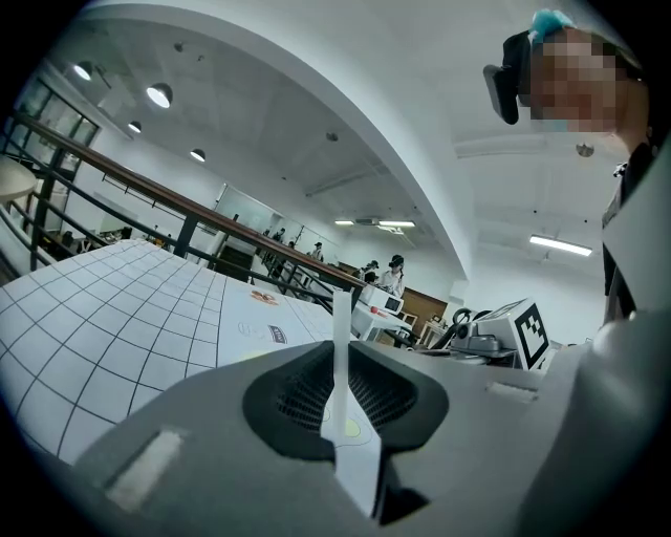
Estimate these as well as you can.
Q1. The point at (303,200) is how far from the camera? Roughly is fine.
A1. The point at (303,200) sits about 221 inches away.

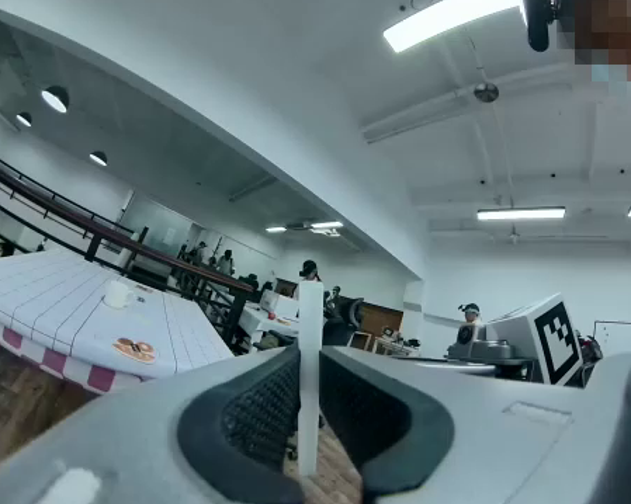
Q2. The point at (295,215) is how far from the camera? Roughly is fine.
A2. The point at (295,215) sits about 231 inches away.

